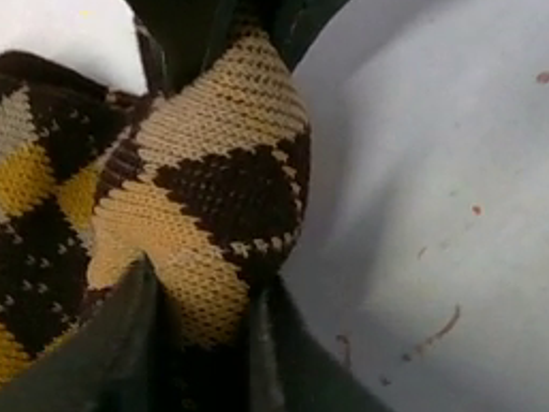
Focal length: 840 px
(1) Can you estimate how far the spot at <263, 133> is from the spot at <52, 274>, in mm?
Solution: 60
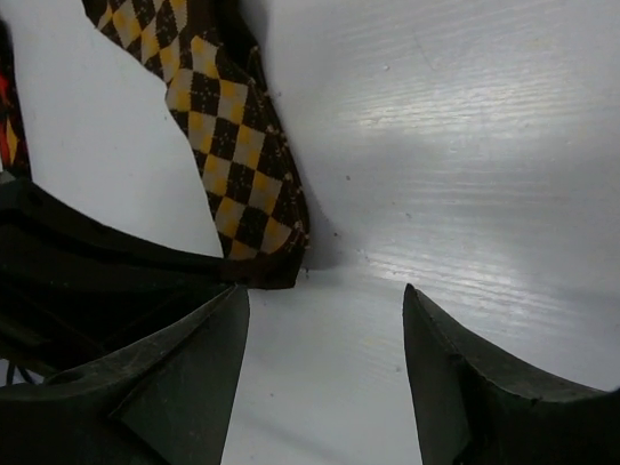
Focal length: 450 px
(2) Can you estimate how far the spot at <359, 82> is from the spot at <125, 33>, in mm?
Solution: 220
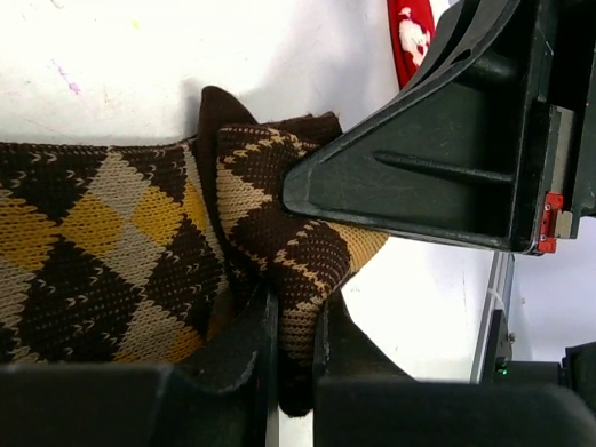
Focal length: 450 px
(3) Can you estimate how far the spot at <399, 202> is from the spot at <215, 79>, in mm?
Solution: 78
